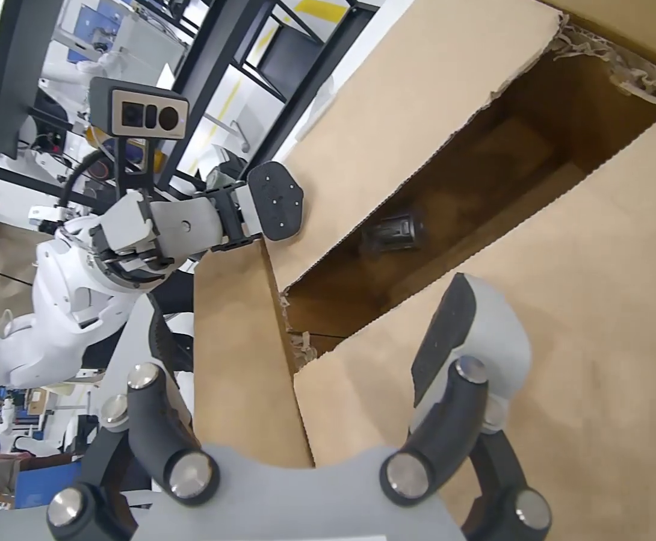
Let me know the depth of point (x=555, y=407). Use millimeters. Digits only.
103
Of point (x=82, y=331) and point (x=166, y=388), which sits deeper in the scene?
point (x=82, y=331)
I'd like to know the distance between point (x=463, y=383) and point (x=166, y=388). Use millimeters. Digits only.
78
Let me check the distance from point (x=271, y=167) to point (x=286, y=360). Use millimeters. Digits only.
144
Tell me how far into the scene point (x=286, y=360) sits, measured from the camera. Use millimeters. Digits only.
206
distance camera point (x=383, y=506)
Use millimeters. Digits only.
55
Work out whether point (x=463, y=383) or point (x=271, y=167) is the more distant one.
point (x=271, y=167)
